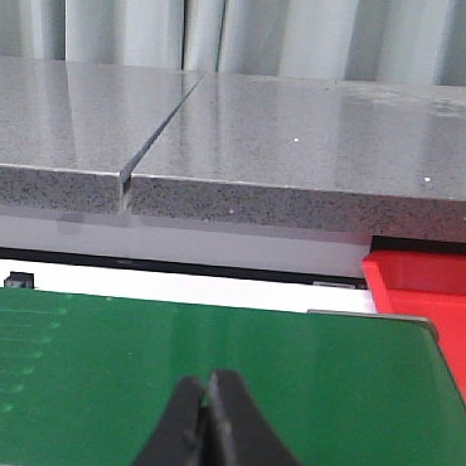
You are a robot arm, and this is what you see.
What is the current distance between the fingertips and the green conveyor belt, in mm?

Looks like 220 mm.

